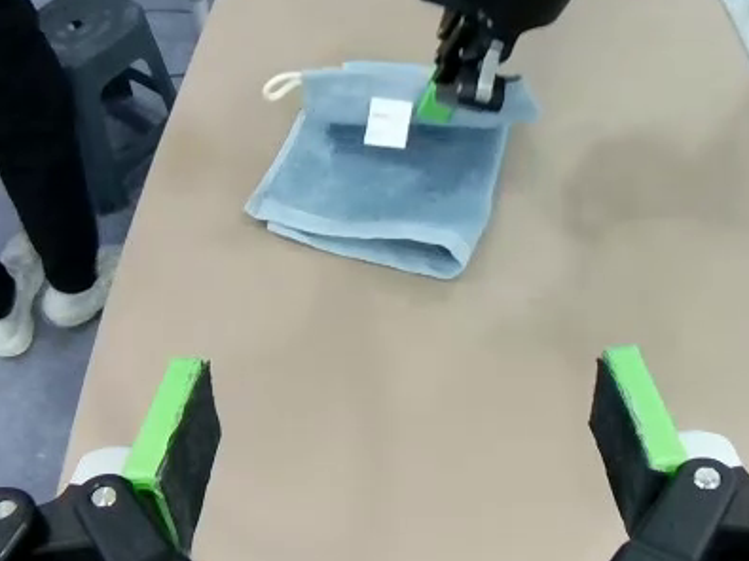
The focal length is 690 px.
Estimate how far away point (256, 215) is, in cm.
52.3
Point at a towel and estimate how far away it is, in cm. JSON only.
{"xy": [408, 207], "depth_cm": 53.4}
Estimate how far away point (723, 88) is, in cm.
67.1
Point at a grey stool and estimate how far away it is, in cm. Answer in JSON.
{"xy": [99, 35], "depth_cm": 132.7}
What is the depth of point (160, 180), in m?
0.541
